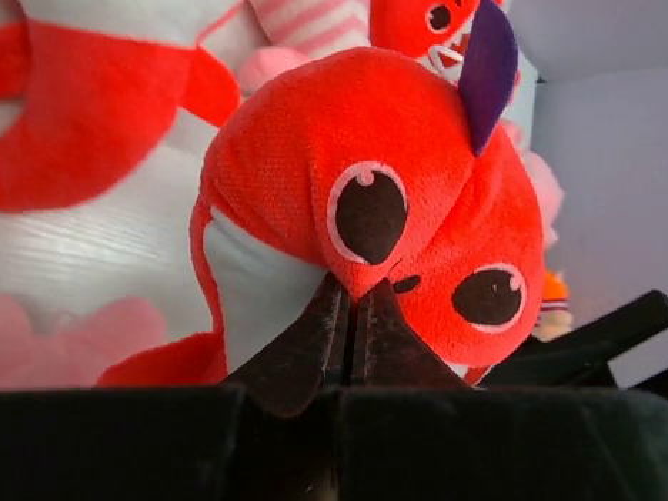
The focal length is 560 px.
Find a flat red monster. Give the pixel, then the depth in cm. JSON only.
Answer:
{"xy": [76, 33], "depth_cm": 24.7}

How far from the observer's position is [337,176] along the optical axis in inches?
5.04

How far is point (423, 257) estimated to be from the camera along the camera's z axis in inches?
5.77

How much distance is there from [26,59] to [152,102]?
0.060m

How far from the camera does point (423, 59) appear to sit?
0.474m

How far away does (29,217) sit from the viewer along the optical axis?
0.301m

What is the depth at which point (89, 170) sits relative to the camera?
271 mm

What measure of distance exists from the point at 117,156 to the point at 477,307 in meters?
0.196

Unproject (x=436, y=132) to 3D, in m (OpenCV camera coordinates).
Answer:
(0.026, -0.030, 0.138)

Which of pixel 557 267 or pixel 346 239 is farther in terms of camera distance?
pixel 557 267

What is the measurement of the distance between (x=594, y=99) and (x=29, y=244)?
2.609 ft

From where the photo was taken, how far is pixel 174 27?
26.3cm

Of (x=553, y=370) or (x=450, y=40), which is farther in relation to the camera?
(x=450, y=40)

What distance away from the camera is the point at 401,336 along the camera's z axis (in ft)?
0.326

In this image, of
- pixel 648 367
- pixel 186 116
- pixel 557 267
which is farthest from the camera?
pixel 557 267

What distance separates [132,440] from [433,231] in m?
0.117

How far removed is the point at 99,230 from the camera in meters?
0.329

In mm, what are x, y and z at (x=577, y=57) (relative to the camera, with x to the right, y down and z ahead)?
(359, -284, 782)
